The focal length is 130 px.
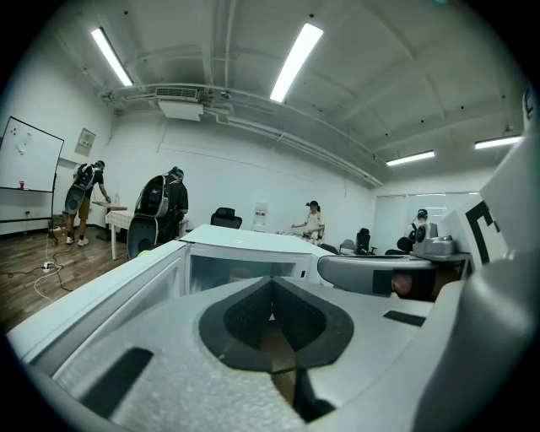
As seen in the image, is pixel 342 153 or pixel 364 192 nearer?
pixel 342 153

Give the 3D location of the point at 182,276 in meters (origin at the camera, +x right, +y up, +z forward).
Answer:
(-0.201, -0.144, 0.242)

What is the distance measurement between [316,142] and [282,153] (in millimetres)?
969

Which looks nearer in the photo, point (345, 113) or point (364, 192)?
point (345, 113)

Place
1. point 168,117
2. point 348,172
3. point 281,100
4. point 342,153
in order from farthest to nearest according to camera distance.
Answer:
point 348,172 → point 342,153 → point 168,117 → point 281,100

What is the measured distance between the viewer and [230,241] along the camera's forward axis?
33.6cm

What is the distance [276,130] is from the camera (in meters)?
2.27

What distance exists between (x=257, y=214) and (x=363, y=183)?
389.8 centimetres

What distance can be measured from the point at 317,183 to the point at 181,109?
355.2 cm

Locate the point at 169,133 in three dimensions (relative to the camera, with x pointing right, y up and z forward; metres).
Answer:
(-2.269, 1.802, 2.137)

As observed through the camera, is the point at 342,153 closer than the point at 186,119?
No

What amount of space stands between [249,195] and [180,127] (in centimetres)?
228.3

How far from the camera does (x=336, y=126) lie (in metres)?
2.84

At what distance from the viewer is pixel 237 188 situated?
8.698 feet

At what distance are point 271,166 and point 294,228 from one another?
1557 mm

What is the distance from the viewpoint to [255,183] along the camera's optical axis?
2760 millimetres

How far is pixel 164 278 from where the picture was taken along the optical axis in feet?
0.52

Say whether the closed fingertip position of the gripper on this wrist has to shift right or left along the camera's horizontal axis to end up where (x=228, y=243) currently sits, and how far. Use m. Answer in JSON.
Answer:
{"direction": "left", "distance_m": 0.116}

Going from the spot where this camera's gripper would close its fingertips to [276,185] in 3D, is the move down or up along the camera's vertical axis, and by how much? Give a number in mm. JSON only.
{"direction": "up", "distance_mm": 712}

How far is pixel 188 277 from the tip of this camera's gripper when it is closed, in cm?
28.0

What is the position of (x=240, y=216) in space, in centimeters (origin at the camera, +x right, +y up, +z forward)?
(-63.8, -6.0, 266.4)

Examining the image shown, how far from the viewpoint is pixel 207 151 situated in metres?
2.44

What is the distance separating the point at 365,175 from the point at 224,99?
13.660ft

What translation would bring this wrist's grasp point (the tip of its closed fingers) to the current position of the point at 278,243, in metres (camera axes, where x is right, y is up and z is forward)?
(0.019, -0.047, 0.310)

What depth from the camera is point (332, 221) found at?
3.39m

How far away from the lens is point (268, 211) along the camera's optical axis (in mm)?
2843

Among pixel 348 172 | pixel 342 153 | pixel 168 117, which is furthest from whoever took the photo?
pixel 348 172
